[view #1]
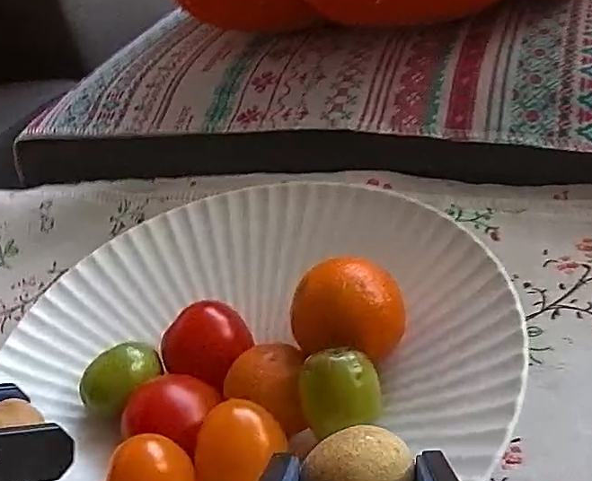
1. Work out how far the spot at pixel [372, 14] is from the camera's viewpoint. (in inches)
14.3
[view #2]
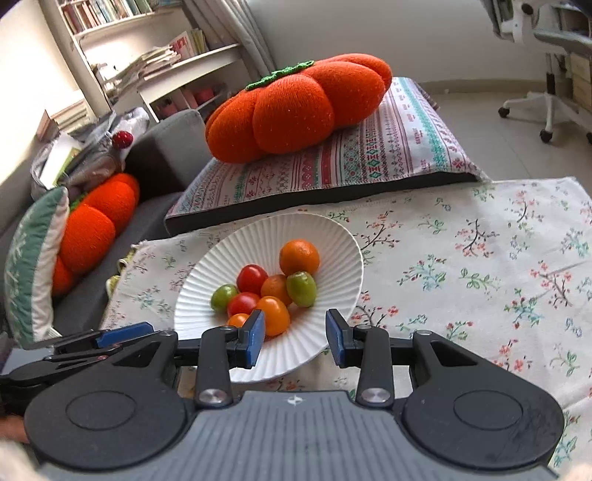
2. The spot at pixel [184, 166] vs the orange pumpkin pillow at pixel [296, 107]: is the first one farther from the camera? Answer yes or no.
yes
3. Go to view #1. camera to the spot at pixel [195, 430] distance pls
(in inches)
8.9
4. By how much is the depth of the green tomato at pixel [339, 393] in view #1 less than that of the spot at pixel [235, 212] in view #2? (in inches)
9.2
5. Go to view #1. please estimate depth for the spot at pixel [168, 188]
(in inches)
15.9
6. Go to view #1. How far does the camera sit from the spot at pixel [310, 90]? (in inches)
15.2
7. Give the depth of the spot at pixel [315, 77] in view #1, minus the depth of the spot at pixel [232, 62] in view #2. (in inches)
-43.9
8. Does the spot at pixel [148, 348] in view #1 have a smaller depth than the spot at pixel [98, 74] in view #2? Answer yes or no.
yes
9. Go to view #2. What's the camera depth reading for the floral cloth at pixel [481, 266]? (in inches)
9.3
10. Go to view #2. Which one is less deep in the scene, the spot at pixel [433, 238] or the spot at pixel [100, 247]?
spot at pixel [433, 238]
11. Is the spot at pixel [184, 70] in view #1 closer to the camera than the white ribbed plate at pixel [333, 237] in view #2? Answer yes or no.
no
